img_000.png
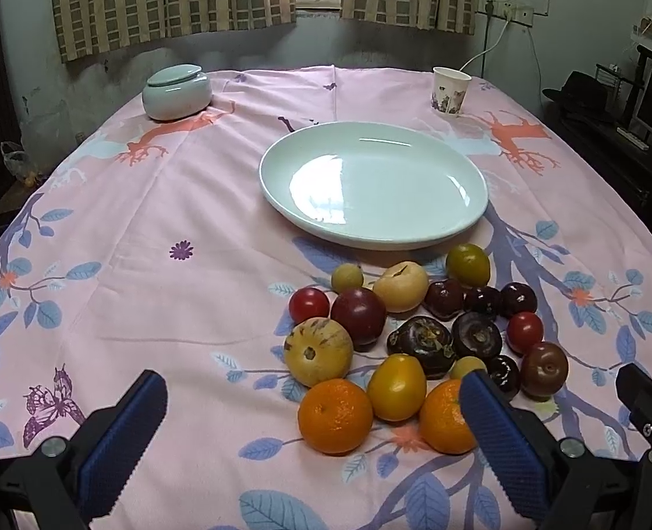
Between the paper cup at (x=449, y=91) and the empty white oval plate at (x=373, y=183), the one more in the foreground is the empty white oval plate.
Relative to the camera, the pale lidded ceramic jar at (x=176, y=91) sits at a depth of 55 cm.
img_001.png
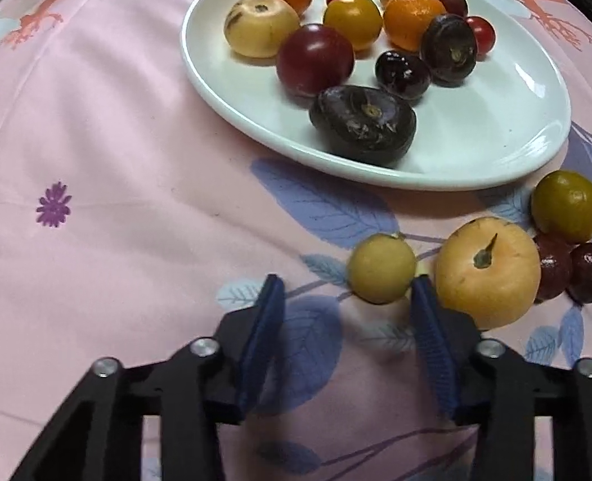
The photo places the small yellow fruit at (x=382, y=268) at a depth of 12 cm.
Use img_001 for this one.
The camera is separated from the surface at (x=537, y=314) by 13 cm.
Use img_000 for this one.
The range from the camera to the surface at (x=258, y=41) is 109 cm.
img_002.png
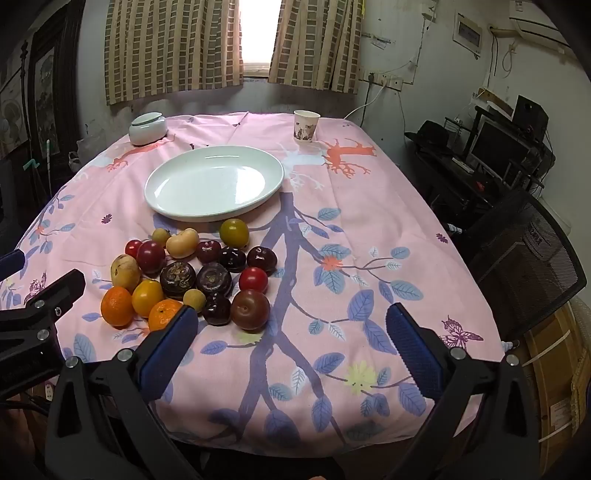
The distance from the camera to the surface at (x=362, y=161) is 51 cm.
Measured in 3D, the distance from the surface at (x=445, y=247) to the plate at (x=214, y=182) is 43 cm.
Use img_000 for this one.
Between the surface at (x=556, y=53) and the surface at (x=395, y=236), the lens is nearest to the surface at (x=395, y=236).
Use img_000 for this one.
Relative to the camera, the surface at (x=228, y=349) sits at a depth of 25 cm.
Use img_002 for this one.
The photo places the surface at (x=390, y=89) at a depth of 105 cm.
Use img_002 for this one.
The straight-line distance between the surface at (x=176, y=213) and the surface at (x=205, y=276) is 11 cm.
